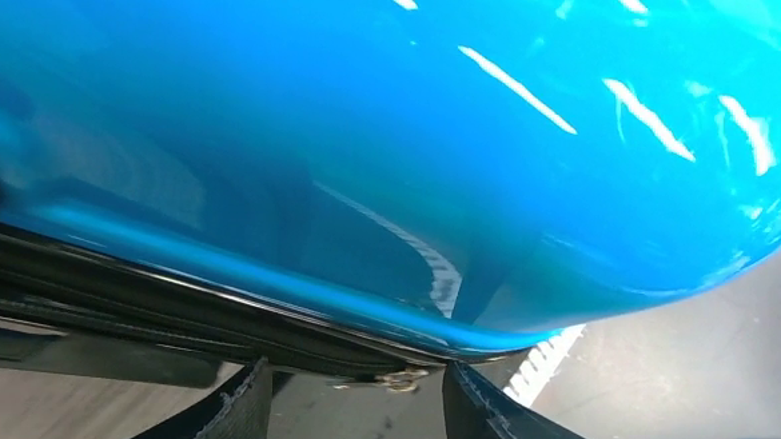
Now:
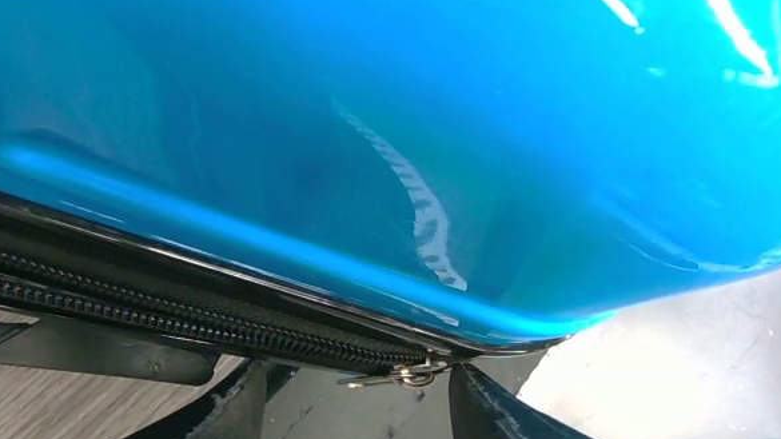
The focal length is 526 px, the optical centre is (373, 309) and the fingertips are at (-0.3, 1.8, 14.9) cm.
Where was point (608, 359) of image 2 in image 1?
[594, 351]
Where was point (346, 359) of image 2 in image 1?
[339, 367]
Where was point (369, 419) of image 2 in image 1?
[368, 412]
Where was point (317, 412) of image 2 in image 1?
[319, 407]
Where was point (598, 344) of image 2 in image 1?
[585, 337]
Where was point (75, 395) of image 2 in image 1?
[98, 397]
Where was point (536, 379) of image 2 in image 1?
[524, 370]
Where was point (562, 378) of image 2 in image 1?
[552, 368]
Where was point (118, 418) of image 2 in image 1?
[136, 417]
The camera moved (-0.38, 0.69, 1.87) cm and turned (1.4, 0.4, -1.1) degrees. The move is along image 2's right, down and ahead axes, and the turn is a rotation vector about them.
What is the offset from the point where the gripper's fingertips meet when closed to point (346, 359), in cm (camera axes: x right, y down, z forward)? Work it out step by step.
In image 1: (339, 367)
Lens distortion: small
With the camera's turn undone = (339, 367) rotated by (-1.4, -0.4, 1.1) degrees = (334, 379)
Parallax in y = 379 - 359 = 20 px
Pixels from centre = 379 - 309 = 70 px
Depth = (focal length * move down - pixels from centre * move ahead) / parallax = (526 * 0.69 - 70 * 1.87) / 20 = (362.94 - 130.9) / 20 = 232.04 / 20 = 11.6 cm
Right of the camera = (x - centre x) * depth / focal length = (346 - 373) * 11.6 / 526 = -0.6 cm
Down from the camera = (y - centre y) * depth / focal length = (359 - 309) * 11.6 / 526 = 1.1 cm
From the fingertips = (right, down, depth) - fingertips = (-0.6, 1.1, 11.6) - (-0.3, 1.8, 14.9) = (-0.3, -0.7, -3.3) cm
Between the fingers? no
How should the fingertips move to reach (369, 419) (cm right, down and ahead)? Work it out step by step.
In image 1: (368, 412)
Lens distortion: small
With the camera's turn undone = (368, 412) rotated by (-1.4, -0.4, 1.1) degrees = (362, 425)
Parallax in x = 362 - 369 = -7 px, too small to triangulate
Depth by eye: about 26.0 cm
Right of the camera = (x - centre x) * depth / focal length = (369 - 373) * 26.0 / 526 = -0.2 cm
Down from the camera = (y - centre y) * depth / focal length = (419 - 309) * 26.0 / 526 = 5.4 cm
From the fingertips = (right, down, depth) - fingertips = (-0.2, 5.4, 26.0) - (-0.3, 1.8, 14.9) = (0.1, 3.6, 11.1) cm
Between the fingers? no
